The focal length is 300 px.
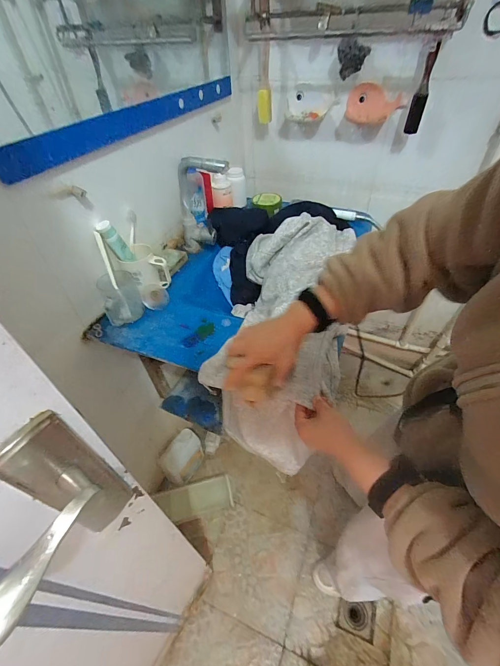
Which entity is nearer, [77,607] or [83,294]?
[77,607]

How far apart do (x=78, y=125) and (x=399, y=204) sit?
98.7 centimetres

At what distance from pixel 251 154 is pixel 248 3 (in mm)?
347

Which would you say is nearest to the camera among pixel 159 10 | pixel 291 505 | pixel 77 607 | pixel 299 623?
pixel 77 607

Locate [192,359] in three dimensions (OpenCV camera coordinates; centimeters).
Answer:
(-11.5, 5.3, 60.3)

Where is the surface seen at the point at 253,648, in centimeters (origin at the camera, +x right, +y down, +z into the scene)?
(1.1, 90.9, 86.6)

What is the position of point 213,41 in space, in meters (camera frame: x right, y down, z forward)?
(-0.103, -0.834, 0.859)

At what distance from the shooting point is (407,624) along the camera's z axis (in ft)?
2.889

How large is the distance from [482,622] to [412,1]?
1.075 metres

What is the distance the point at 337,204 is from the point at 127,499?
3.502ft

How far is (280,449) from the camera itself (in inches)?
25.41

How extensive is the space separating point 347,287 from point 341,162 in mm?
766

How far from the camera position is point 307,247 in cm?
74.1

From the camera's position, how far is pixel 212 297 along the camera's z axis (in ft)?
2.744

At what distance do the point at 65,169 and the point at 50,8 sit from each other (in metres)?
0.780

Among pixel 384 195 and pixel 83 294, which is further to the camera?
pixel 384 195

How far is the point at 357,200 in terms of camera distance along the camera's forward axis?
104.0cm

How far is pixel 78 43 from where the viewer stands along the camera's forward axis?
34.42 inches

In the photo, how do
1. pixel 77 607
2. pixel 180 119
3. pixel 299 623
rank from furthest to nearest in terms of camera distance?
1. pixel 299 623
2. pixel 180 119
3. pixel 77 607

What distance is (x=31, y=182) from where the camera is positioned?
47.0cm

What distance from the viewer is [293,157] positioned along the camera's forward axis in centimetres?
102.2

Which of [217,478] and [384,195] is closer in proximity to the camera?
[384,195]

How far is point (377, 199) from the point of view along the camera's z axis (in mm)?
1038
